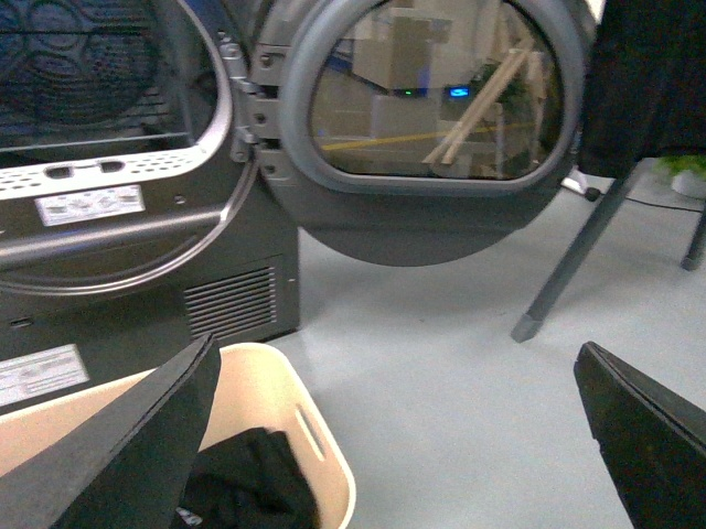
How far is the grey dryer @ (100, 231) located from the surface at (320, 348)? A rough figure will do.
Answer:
Approximately 45 cm
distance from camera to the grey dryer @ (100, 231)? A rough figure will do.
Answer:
Approximately 61 cm
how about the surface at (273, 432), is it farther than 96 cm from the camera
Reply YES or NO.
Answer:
NO
